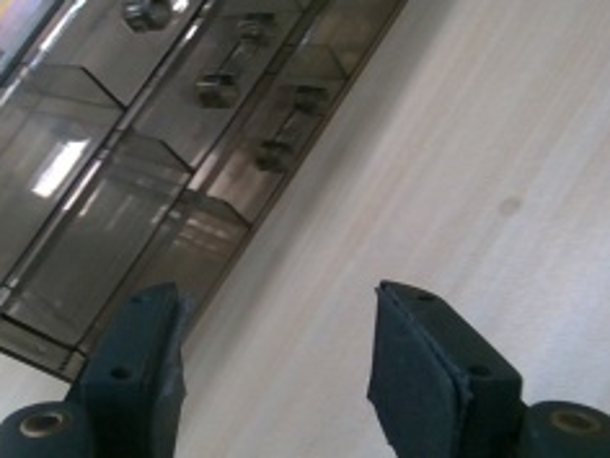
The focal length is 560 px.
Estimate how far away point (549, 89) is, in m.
0.176
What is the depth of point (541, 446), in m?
0.064
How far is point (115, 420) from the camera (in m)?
0.073
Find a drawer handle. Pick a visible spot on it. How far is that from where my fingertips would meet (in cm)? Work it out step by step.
Where the fingertips would meet: pixel (272, 330), depth ~ 11.4 cm
Drawer handle: pixel (138, 19), depth ~ 15.8 cm
Forward = object depth - fingertip depth = 15.8 - 11.4 = 4.4 cm
Right of the fingertips ~ -3.4 cm
Down from the fingertips ~ -8.5 cm
Straight-line distance = sqrt(forward**2 + right**2 + down**2) = sqrt(4.4**2 + (-3.4)**2 + (-8.5)**2) = 10.2 cm
